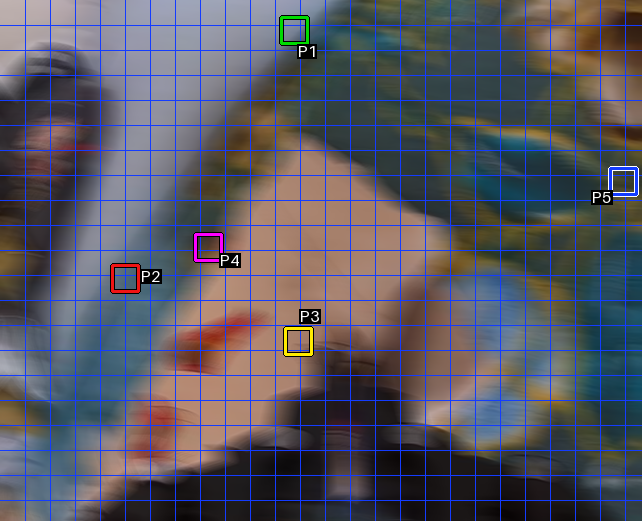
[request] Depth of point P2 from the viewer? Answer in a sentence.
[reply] It's about 27.0 centimetres away.
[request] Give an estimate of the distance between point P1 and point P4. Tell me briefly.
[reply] Just about 12.9 centimetres.
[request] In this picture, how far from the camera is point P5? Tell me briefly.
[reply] Depth: 9.1 centimetres.
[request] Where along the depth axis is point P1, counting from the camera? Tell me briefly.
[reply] Estimated at 18.6 centimetres.
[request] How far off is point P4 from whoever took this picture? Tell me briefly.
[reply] 21.0 centimetres.
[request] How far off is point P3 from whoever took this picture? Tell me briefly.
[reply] Approximately 14.1 centimetres.
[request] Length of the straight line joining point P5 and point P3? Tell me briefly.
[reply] approx 12.4 centimetres
